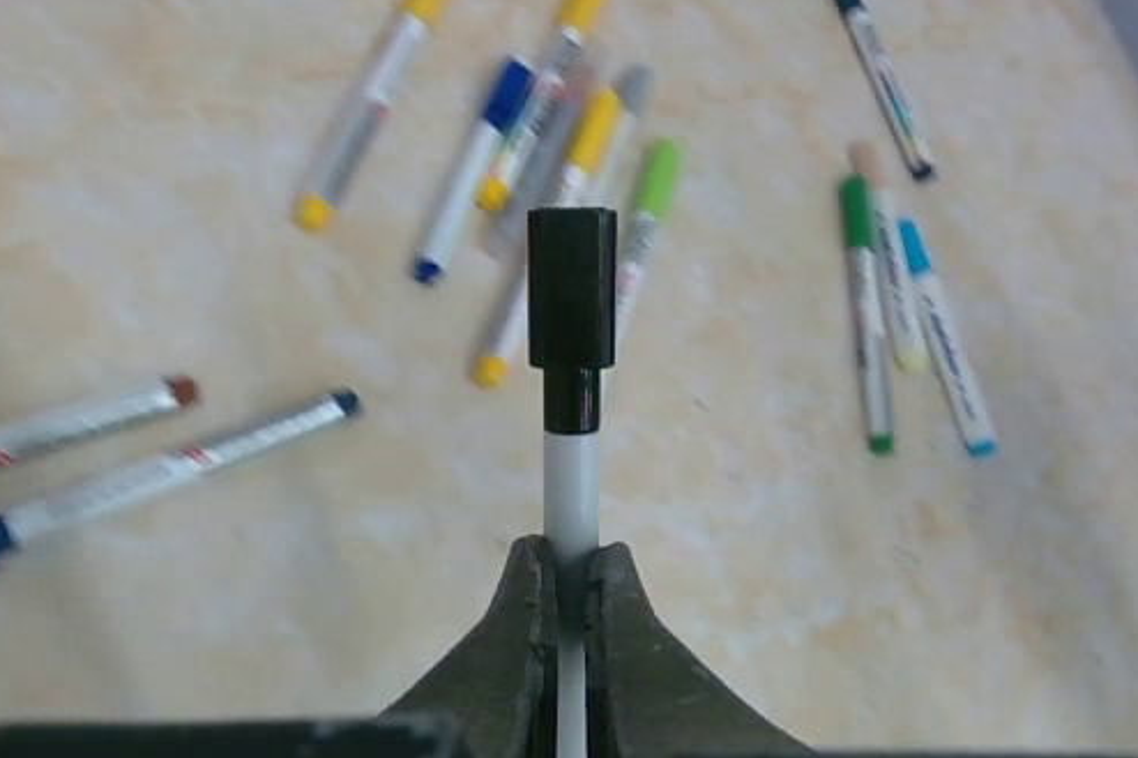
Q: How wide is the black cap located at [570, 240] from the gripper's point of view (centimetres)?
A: 1.3 centimetres
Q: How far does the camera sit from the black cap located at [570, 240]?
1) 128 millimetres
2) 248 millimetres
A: 1)
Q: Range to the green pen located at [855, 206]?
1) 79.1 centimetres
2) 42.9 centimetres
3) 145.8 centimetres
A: 2)
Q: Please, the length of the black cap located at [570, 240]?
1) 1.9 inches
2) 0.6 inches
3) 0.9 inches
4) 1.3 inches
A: 4)
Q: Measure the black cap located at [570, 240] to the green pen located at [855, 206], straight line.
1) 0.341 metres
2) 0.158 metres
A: 1)
